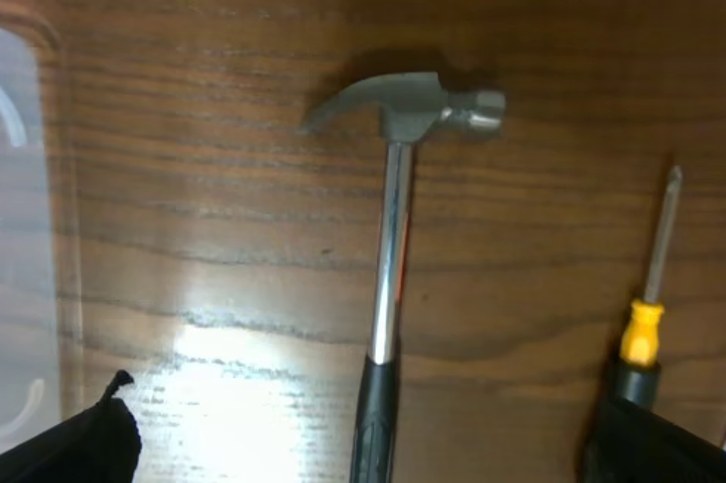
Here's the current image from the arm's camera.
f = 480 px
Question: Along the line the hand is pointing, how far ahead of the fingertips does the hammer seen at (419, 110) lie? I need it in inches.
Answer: Approx. 3.4 inches.

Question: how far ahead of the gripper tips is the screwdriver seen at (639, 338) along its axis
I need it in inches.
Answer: The screwdriver seen at (639, 338) is 3.1 inches ahead.

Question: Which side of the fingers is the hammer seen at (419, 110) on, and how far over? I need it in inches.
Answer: Maybe 0.7 inches to the right.

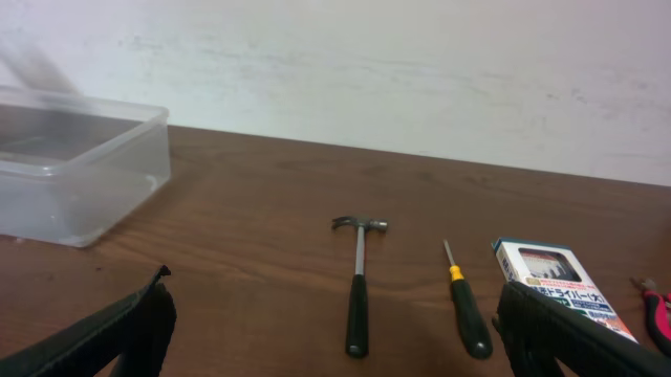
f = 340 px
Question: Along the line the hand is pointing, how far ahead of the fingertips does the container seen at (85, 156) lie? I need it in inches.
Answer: Approx. 9.0 inches.

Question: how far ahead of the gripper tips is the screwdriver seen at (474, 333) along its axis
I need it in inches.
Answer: The screwdriver seen at (474, 333) is 5.2 inches ahead.

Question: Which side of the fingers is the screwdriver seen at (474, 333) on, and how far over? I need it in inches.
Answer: Maybe 4.6 inches to the right.

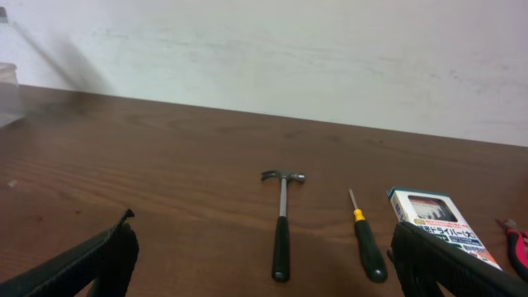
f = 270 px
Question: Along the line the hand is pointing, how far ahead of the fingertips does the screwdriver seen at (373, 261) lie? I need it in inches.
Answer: Approx. 5.3 inches.

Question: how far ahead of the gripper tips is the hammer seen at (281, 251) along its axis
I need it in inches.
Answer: The hammer seen at (281, 251) is 5.6 inches ahead.

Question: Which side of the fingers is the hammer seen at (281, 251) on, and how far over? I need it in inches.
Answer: Maybe 0.8 inches to the right.

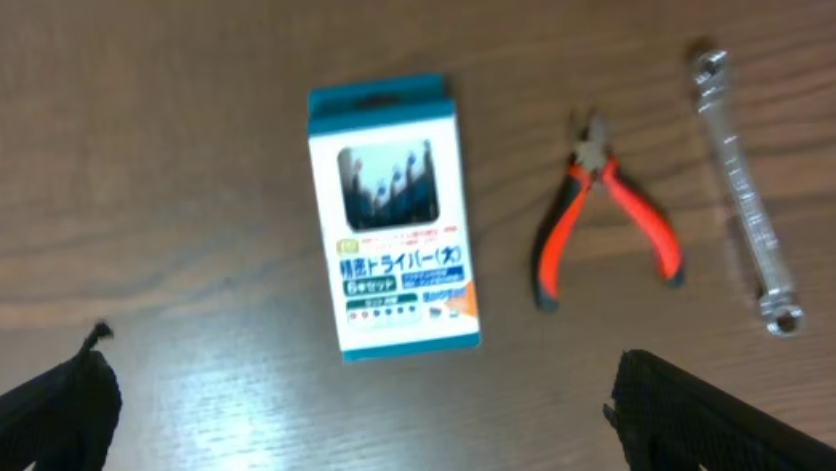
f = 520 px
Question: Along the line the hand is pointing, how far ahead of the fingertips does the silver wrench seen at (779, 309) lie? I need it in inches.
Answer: Approx. 6.6 inches.

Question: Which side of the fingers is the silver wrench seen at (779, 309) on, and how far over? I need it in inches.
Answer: Maybe 9.1 inches to the right.

